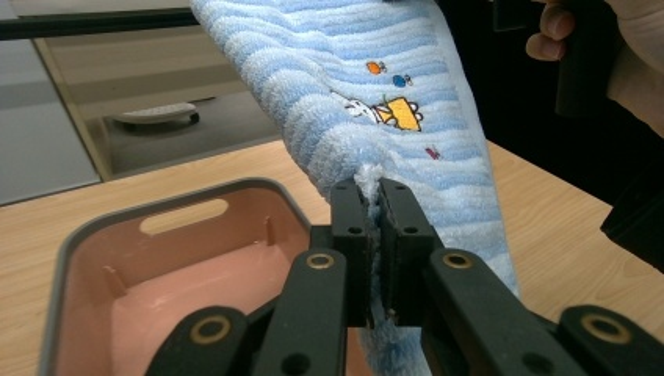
Operator: Now find how far the pink bin at 194,265 is from point 318,271. Use cm.
Robot: 34.2
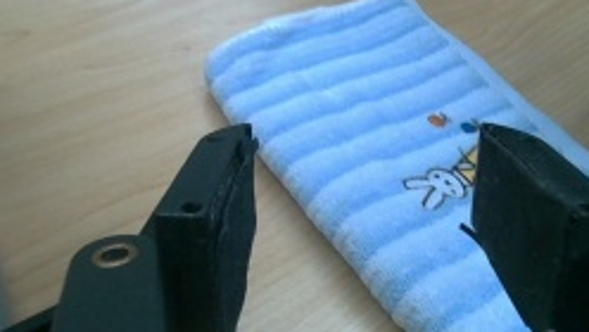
Operator: Now find how far point 559,115 is from the towel at 426,171. Use cm.
Robot: 11.3
